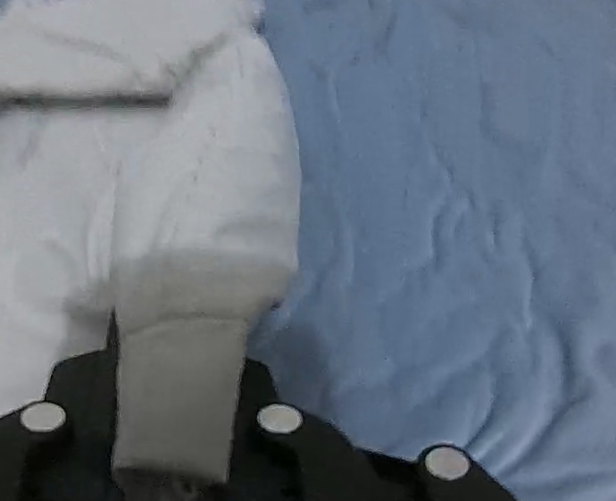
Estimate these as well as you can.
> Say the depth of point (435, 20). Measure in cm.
Around 60.9 centimetres
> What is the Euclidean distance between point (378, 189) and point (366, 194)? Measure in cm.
Around 1.1 centimetres
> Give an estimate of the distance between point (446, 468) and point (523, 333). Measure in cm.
Around 25.6 centimetres
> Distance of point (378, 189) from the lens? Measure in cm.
Around 40.9 centimetres
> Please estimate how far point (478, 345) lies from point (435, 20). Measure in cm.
Around 44.4 centimetres
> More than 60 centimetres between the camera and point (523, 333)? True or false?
False
